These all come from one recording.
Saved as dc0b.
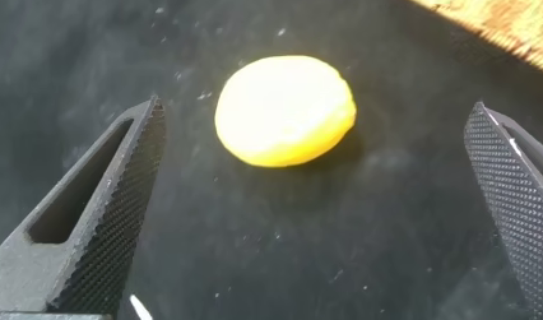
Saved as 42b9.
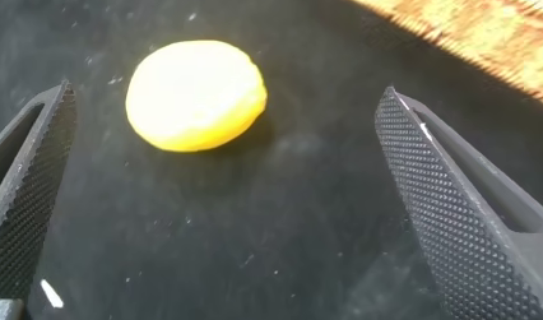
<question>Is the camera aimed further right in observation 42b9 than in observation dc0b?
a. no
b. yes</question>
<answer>b</answer>
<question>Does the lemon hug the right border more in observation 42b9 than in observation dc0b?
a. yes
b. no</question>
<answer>b</answer>
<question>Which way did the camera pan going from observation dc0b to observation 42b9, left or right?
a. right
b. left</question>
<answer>a</answer>
